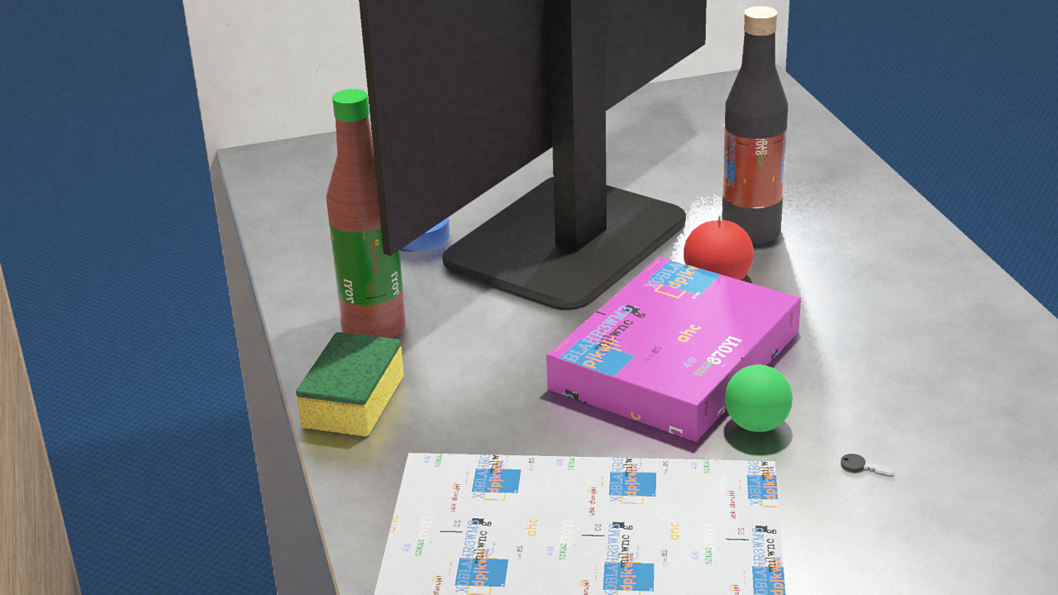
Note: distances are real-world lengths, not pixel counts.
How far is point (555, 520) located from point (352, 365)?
238 millimetres

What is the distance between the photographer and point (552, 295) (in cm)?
146.5

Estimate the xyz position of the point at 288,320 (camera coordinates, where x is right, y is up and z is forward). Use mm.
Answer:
(-225, -21, 1463)

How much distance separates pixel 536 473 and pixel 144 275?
6.305ft

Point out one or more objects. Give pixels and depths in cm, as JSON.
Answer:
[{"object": "monitor", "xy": [506, 110], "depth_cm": 140.8}, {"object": "key", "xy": [860, 464], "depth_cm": 124.2}]

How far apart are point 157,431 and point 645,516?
1.54 m

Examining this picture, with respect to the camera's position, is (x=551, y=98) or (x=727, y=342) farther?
(x=551, y=98)

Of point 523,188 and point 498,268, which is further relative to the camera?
point 523,188

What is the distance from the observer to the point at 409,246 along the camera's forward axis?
156.5cm

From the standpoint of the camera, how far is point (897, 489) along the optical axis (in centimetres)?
122.0

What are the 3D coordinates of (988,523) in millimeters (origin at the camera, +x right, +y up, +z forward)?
(347, -171, 1182)

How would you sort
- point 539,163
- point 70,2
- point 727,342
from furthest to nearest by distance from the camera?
point 70,2, point 539,163, point 727,342

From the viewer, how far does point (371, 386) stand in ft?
4.26

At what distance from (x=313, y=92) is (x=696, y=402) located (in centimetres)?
71.4

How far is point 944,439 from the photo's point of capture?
1272 mm

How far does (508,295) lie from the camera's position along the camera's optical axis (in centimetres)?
148.7

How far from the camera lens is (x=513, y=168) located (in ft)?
4.74

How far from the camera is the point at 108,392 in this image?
8.793 ft
